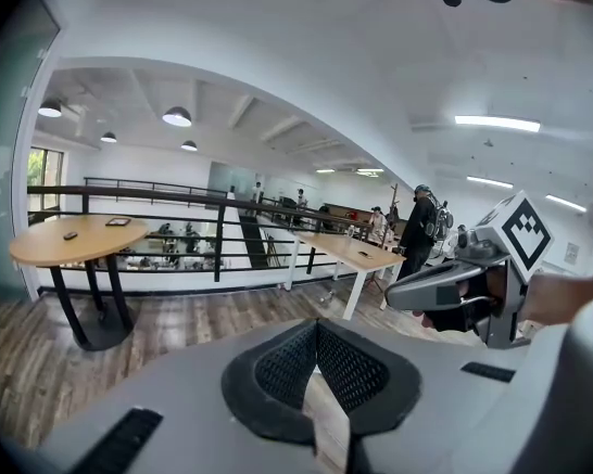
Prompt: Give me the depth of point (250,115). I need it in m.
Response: 4.75 m

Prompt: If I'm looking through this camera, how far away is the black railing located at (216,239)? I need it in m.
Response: 1.62 m

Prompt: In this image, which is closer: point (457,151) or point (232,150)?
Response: Point (457,151)

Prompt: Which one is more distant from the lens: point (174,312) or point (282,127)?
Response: Point (282,127)

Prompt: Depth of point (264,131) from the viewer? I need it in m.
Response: 5.77 m

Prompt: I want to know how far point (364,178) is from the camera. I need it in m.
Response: 5.50 m

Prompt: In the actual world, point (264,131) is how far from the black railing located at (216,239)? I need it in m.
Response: 5.86 m

